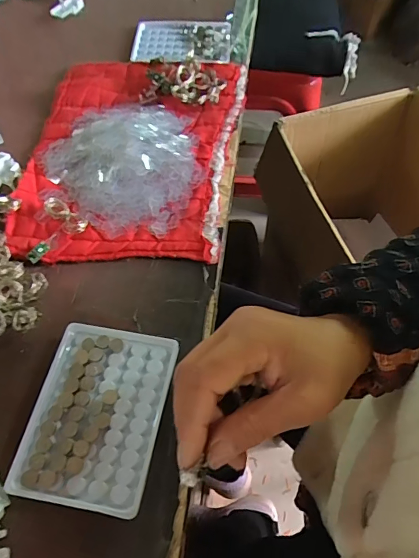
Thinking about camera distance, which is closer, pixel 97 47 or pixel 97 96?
pixel 97 96

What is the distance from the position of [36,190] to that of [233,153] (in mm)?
220

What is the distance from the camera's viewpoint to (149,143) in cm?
45.7

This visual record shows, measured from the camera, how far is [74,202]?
432 mm

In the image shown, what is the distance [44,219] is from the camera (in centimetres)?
42.1

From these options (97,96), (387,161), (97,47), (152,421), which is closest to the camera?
(152,421)

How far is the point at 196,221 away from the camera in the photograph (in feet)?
1.368

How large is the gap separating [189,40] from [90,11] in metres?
0.189

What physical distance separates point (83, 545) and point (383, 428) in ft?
0.740

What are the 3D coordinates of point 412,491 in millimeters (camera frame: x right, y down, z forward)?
(116, 122, 227)

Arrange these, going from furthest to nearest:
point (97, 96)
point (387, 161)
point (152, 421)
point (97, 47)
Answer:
1. point (387, 161)
2. point (97, 47)
3. point (97, 96)
4. point (152, 421)

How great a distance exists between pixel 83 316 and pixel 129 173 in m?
0.161

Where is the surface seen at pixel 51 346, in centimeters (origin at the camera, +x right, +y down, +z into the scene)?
(-13.9, 6.0, 36.1)

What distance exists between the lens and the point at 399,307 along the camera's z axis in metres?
0.263

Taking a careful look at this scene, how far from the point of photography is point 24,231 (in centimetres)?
41.8

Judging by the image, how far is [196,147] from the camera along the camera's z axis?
1.529ft

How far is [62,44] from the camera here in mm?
630

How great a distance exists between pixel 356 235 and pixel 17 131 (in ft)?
2.944

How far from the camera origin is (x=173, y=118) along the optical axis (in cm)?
49.2

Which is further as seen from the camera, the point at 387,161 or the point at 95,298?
the point at 387,161

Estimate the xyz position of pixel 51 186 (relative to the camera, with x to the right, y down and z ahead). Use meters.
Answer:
(-0.168, -0.098, 0.443)

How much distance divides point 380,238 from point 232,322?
104.1 centimetres
